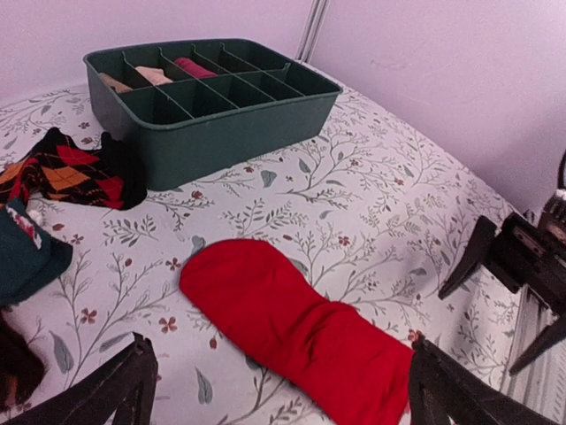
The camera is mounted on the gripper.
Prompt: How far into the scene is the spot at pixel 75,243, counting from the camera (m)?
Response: around 0.220 m

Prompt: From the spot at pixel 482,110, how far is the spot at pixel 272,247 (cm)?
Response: around 60.7 cm

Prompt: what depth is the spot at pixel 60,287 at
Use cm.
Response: around 18.9 cm

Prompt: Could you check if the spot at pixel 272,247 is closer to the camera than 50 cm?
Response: yes

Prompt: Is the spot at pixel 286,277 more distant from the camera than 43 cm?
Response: no

